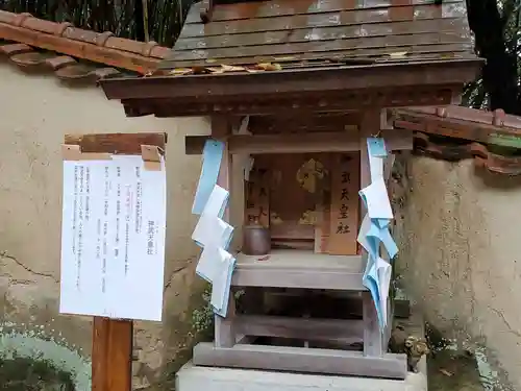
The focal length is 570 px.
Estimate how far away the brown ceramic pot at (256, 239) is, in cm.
260.2
